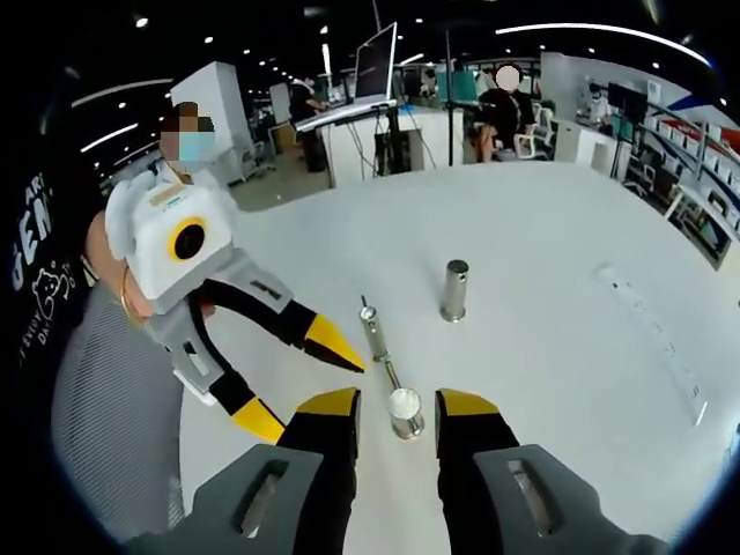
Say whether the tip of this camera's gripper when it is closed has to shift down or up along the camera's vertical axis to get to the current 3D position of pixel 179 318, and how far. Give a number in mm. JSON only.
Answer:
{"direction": "up", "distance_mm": 39}

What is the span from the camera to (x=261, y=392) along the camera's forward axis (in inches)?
7.93

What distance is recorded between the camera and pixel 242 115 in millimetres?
2705

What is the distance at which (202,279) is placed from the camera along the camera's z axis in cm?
13.1

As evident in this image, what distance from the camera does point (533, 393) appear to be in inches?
6.68

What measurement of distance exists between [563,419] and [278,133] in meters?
4.945

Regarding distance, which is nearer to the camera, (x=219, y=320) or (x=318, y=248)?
(x=219, y=320)

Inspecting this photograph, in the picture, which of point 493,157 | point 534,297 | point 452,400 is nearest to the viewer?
point 452,400

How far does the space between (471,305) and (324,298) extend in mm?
166

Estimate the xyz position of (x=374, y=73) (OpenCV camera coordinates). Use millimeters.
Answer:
(-32, -603, 517)

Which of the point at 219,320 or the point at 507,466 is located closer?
the point at 507,466

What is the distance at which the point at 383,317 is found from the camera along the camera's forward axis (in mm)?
254

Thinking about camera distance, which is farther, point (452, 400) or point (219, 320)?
point (219, 320)

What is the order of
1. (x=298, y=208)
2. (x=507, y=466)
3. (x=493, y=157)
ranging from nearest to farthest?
(x=507, y=466) < (x=298, y=208) < (x=493, y=157)

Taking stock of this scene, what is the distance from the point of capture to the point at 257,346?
0.794ft

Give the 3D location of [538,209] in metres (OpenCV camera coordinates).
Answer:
(0.286, -0.136, 0.381)

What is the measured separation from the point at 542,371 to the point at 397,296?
0.570ft

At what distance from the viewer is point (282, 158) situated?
399.7 centimetres

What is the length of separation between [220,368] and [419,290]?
214 millimetres

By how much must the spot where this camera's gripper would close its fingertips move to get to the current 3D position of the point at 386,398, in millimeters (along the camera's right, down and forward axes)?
(-3, 36, 65)

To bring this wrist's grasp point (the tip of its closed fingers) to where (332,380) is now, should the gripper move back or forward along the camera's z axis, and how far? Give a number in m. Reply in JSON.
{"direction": "forward", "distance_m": 0.082}

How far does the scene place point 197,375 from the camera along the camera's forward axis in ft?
0.342

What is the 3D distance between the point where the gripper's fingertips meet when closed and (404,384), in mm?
79

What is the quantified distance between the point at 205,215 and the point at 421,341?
0.668ft

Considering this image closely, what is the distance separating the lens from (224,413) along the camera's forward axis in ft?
0.599

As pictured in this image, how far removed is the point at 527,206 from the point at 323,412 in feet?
1.539

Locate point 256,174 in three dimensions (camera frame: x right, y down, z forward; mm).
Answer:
(-2168, -1825, 3430)
